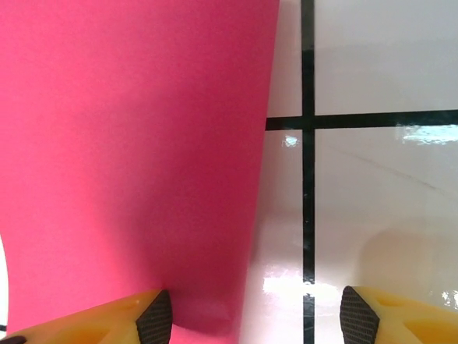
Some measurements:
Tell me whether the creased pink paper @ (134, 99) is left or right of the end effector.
Left.
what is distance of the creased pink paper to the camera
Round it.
Roughly 9 centimetres.
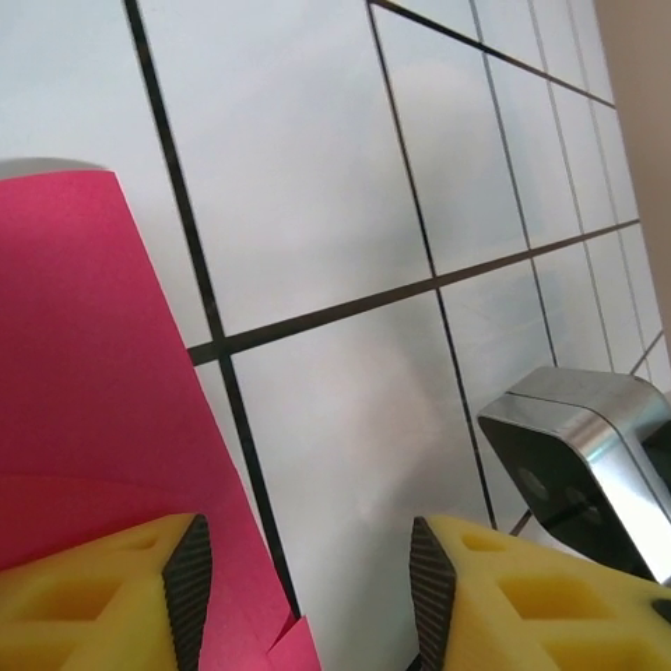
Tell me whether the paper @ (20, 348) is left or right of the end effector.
Left.
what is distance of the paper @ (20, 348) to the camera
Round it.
Roughly 9 centimetres.
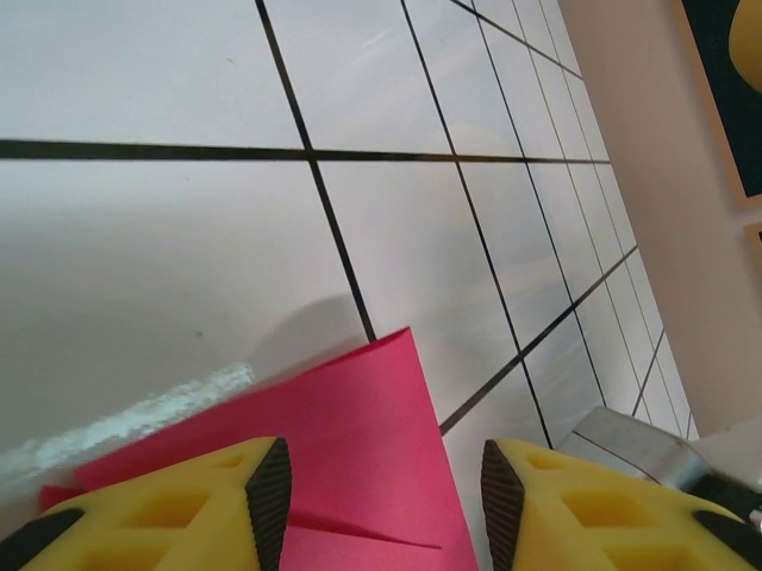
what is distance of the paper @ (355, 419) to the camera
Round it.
Roughly 13 centimetres.
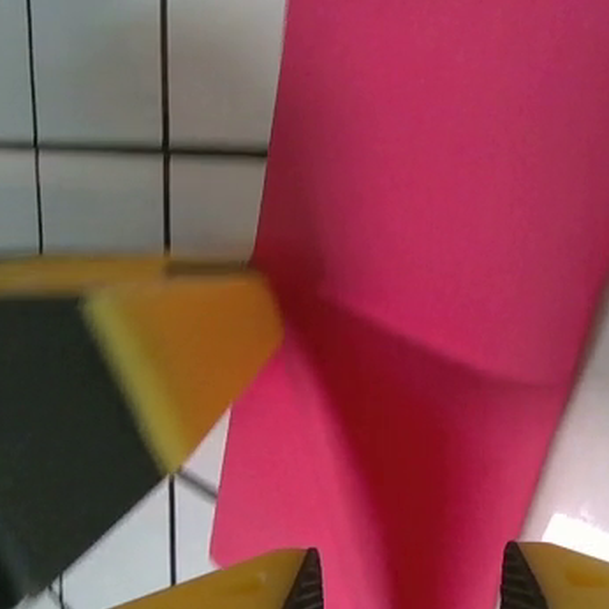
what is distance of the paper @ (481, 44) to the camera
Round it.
Roughly 13 centimetres.
